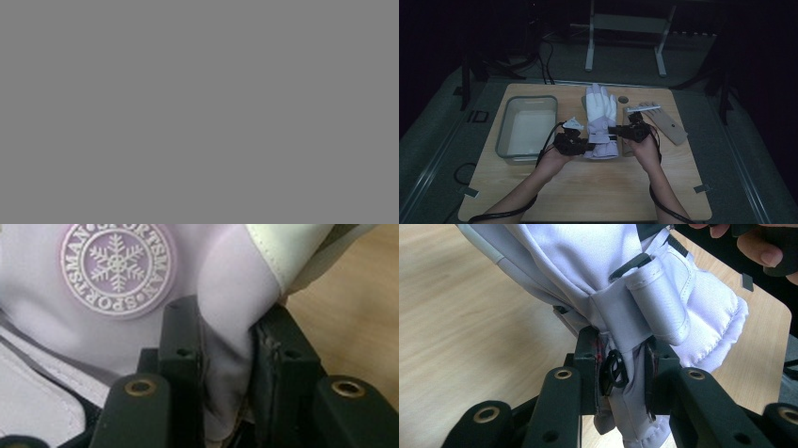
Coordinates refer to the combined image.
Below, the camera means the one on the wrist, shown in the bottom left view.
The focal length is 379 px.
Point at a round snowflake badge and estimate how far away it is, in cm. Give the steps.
Pixel: (115, 261)
Endpoints: (61, 261), (172, 261)
Apparent span = 172 - 61 = 111 px
Actual span ≈ 2.7 cm
Distance = focal length · actual span / apparent span = 379 · 2.7 / 111 = 9.2 cm
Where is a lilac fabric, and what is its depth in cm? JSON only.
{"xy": [226, 357], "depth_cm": 9.5}
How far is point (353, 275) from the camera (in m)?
0.250
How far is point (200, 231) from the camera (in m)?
0.091
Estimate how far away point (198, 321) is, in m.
0.091
